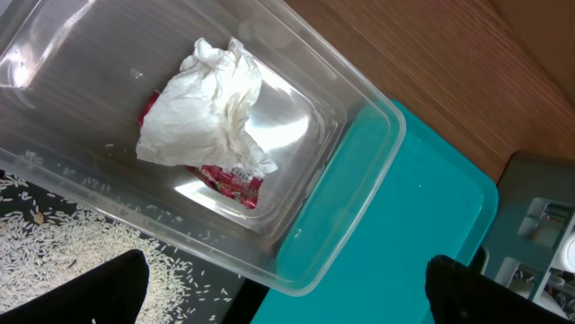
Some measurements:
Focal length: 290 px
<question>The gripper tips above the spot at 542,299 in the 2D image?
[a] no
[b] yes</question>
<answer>[b] yes</answer>
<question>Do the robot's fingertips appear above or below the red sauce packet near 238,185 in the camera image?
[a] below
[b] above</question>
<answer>[a] below</answer>
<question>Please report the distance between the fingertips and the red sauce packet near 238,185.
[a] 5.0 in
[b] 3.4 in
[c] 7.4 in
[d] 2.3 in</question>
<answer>[c] 7.4 in</answer>
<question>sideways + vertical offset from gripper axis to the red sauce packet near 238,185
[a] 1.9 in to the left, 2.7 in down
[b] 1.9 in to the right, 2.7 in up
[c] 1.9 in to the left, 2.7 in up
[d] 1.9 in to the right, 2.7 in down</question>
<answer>[a] 1.9 in to the left, 2.7 in down</answer>
